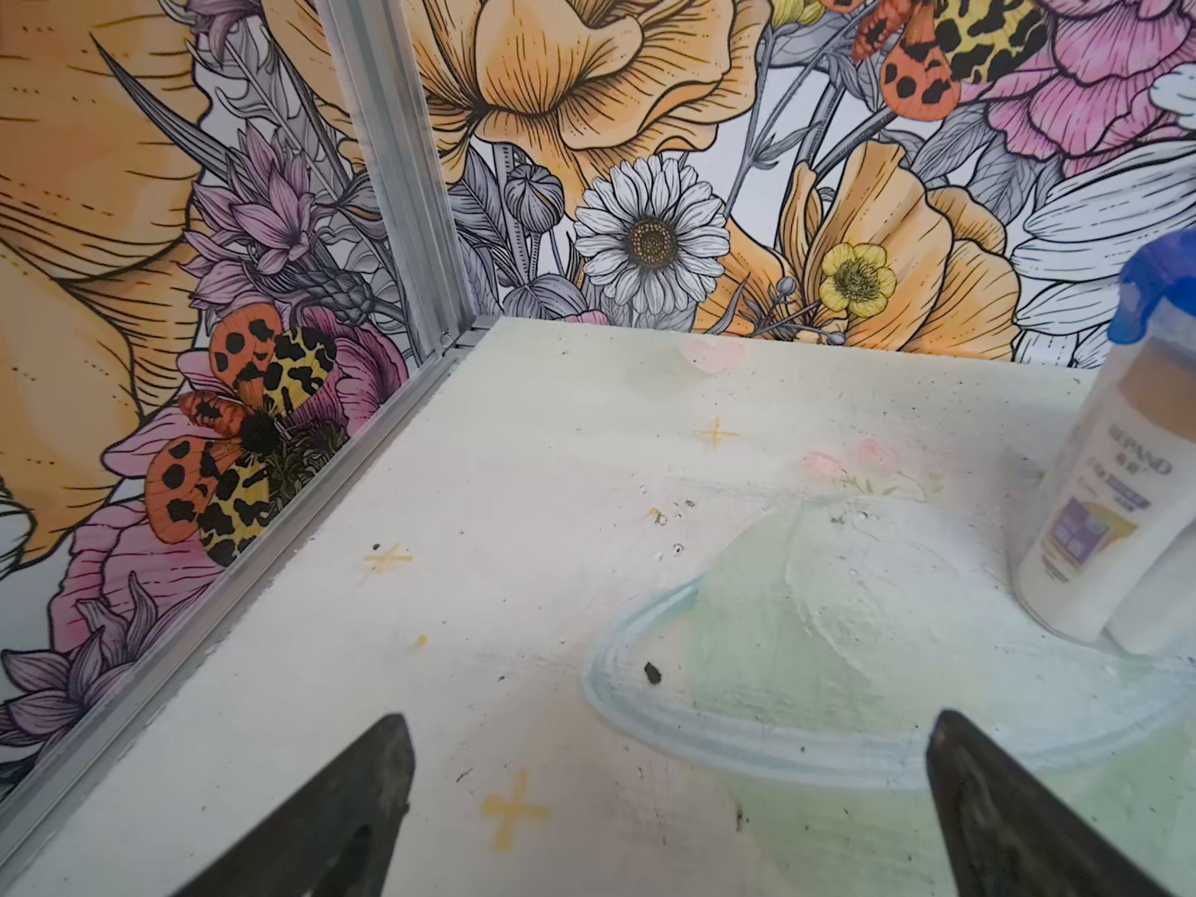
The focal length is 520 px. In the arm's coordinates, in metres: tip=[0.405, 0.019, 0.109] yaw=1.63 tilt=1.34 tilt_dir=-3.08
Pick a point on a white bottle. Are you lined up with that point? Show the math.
White bottle: at (1132, 517)
Where the gripper would land if lowered vertically: (675, 896)
Gap right in the image ≈ 0.162 m
Gap up in the image ≈ 0.088 m
Image right, in the arm's axes = (cos(yaw), sin(yaw)) = (cos(1.63), sin(1.63)) = (-0.059, 0.998)
Image up, in the arm's axes = (-sin(yaw), cos(yaw)) = (-0.998, -0.059)
Move = gap right × image right + gap up × image up = 0.162 × (-0.059, 0.998) + 0.088 × (-0.998, -0.059) = (-0.097, 0.156) m
Goal = tip + move = (0.405, 0.019) + (-0.097, 0.156) = (0.308, 0.175) m
Length of the move = √((-0.097)² + 0.156²) = 0.184 m
Lined up (within 0.02 m)? 0.184 ≥ 0.02, so no
